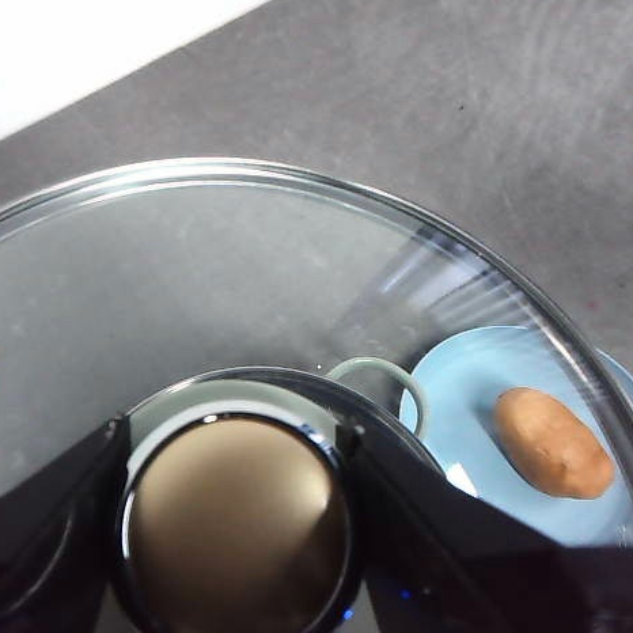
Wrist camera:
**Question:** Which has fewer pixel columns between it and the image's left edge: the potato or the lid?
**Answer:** the lid

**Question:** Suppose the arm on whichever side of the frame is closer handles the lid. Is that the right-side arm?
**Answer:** no

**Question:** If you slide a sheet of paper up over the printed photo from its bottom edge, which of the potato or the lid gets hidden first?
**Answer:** the potato

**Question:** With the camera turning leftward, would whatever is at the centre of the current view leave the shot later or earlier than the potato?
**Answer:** later

